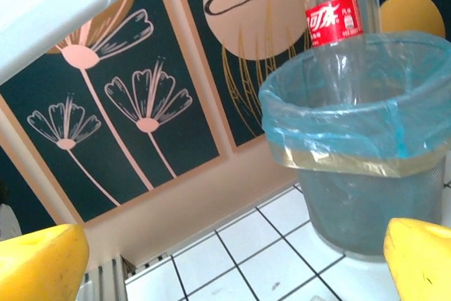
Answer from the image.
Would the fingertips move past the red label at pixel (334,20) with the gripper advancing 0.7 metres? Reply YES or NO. YES.
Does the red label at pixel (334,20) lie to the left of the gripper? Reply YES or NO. NO.
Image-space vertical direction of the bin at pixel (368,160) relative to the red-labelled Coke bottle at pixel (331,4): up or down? Down.
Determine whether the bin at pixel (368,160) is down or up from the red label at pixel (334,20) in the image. Down.
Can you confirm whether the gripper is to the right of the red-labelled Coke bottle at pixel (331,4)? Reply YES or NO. NO.
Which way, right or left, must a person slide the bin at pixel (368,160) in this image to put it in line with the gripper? Left.
